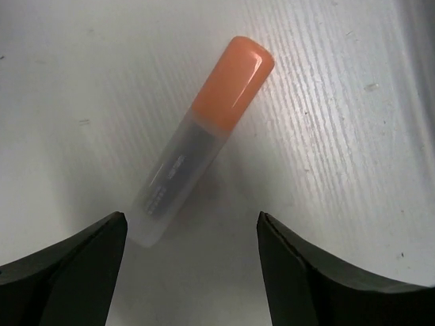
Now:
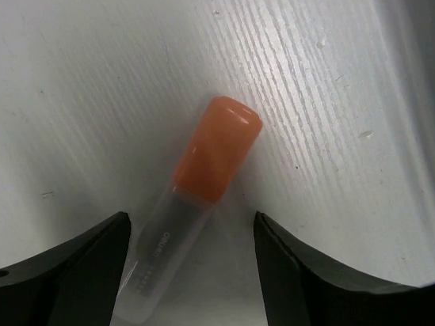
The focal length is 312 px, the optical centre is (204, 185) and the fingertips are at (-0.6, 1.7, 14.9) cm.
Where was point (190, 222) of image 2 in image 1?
[203, 149]
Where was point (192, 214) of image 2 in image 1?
[206, 141]
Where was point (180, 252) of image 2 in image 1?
[191, 179]
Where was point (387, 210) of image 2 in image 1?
[388, 160]
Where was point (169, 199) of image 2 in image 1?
[186, 124]
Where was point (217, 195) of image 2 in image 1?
[230, 124]
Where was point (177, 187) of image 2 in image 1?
[194, 113]
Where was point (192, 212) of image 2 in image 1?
[206, 140]
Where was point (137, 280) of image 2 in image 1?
[150, 201]
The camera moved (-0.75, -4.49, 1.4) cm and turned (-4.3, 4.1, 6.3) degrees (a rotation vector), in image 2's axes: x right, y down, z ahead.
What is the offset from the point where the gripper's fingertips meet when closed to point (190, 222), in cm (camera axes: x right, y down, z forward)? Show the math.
In image 1: (203, 149)
Lens distortion: small
With the camera's turn undone = (203, 149) rotated by (4.3, -4.1, -6.3) degrees = (175, 126)
Shift in y = 126 − 222 = -96 px
Pixels from centre = 126 − 185 = -59 px
Depth = (focal length × move down − pixels from centre × move ahead) ÷ shift = (312 × (-4.49) − (-59) × 1.4) ÷ (-96) = (-1400.88 − (-82.6)) ÷ (-96) = -1318.28 ÷ (-96) = 13.7 cm
Right of the camera = (x − centre x) × depth ÷ focal length = (190 − 204) × 13.7 ÷ 312 = -0.6 cm
Down from the camera = (y − centre y) × depth ÷ focal length = (222 − 185) × 13.7 ÷ 312 = 1.6 cm
From the fingertips = (right, down, depth) − fingertips = (-0.6, 1.6, 13.7) − (-0.6, 1.7, 14.9) = (0.0, -0.1, -1.2) cm
Between the fingers? yes
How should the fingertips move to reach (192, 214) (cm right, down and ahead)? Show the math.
In image 1: (206, 141)
Lens distortion: small
With the camera's turn undone = (206, 141) rotated by (4.3, -4.1, -6.3) degrees = (177, 118)
Shift in y = 118 − 214 = -96 px
Pixels from centre = 118 − 185 = -67 px
Depth = (focal length × move down − pixels from centre × move ahead) ÷ shift = (312 × (-4.49) − (-67) × 1.4) ÷ (-96) = (-1400.88 − (-93.8)) ÷ (-96) = -1307.08 ÷ (-96) = 13.6 cm
Right of the camera = (x − centre x) × depth ÷ focal length = (192 − 204) × 13.6 ÷ 312 = -0.5 cm
Down from the camera = (y − centre y) × depth ÷ focal length = (214 − 185) × 13.6 ÷ 312 = 1.3 cm
From the fingertips = (right, down, depth) − fingertips = (-0.5, 1.3, 13.6) − (-0.6, 1.7, 14.9) = (0.1, -0.4, -1.3) cm
Between the fingers? maybe
